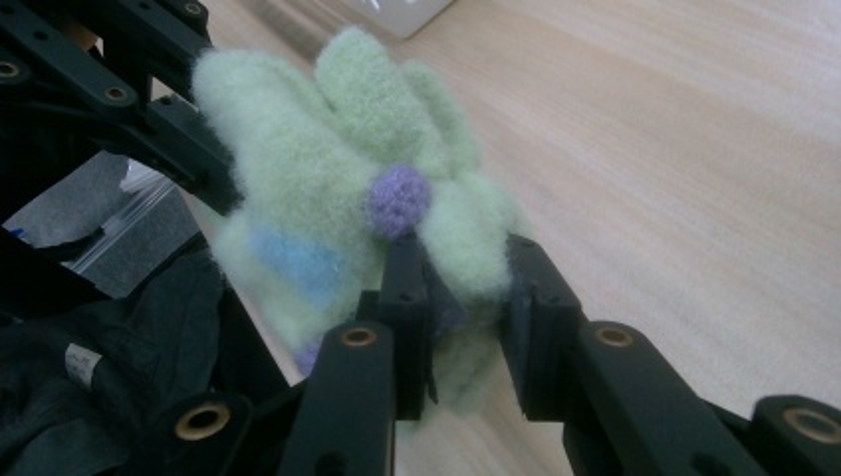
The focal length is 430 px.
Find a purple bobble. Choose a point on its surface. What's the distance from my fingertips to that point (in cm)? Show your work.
Where the fingertips would meet: pixel (453, 263), depth: about 11.2 cm
Purple bobble: pixel (399, 197), depth: about 8.6 cm
Ahead = object depth - fingertip depth = 8.6 - 11.2 = -2.6 cm
Right of the fingertips: about -1.3 cm
Down from the fingertips: about -1.5 cm
Total distance = sqrt(ahead^2 + right^2 + down^2) = sqrt((-2.6)^2 + (-1.3)^2 + (-1.5)^2) = 3.3 cm
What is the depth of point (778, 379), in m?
0.117
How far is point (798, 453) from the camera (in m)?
0.048
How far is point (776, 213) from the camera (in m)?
0.136
